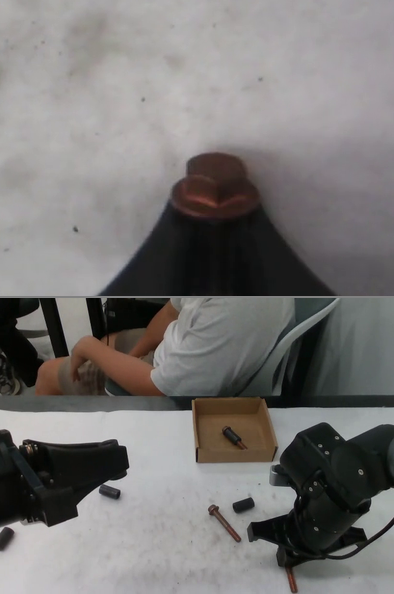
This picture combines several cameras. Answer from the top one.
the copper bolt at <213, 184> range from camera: 10.8 centimetres
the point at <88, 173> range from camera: 12.5 centimetres
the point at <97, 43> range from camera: 11.3 centimetres
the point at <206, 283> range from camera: 11.4 centimetres
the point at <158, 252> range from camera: 9.1 centimetres
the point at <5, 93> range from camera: 12.3 centimetres
